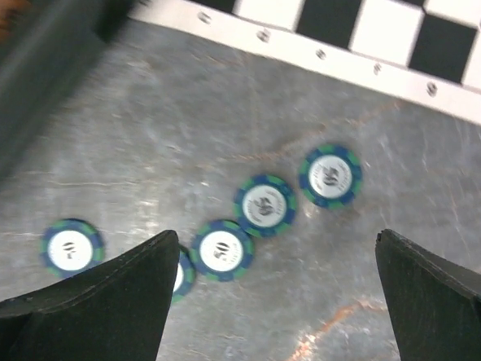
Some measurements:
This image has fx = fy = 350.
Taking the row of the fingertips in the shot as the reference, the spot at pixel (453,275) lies below it.
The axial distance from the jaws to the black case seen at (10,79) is 6.4 cm.
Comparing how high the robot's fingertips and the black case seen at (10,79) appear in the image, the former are lower.
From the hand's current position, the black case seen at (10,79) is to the left.
